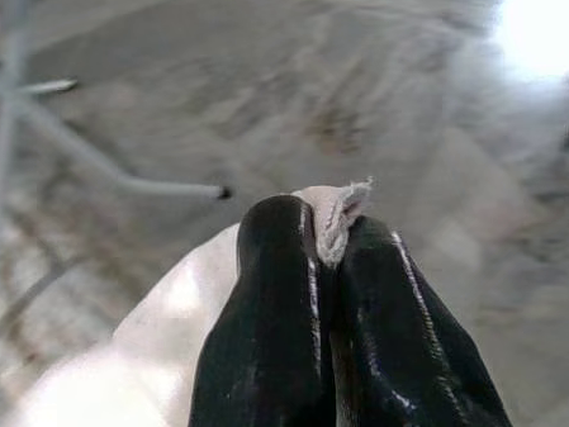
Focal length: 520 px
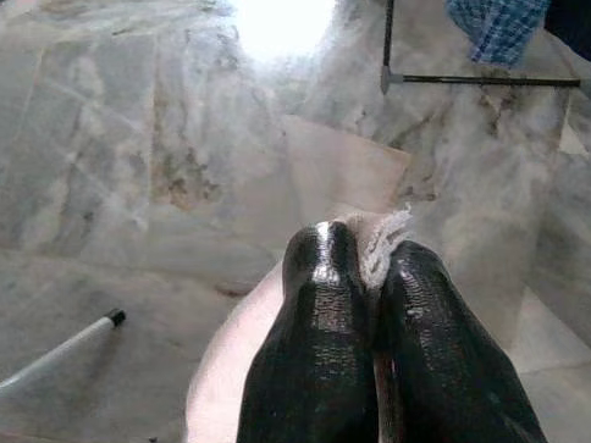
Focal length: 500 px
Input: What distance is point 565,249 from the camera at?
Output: Estimated at 0.936 m.
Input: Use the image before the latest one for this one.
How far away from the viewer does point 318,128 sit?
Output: Its depth is about 1.226 m.
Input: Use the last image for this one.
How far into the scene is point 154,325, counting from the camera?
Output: The camera is 0.860 m from point 154,325.
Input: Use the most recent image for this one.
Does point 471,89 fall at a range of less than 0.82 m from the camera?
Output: Nope.
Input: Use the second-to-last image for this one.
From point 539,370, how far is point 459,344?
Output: Around 0.944 m.
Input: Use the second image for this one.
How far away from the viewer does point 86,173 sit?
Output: Its depth is about 1.084 m.
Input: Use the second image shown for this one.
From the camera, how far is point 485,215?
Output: 0.993 m from the camera.
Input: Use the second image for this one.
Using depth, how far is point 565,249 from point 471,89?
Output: They're about 0.524 m apart.
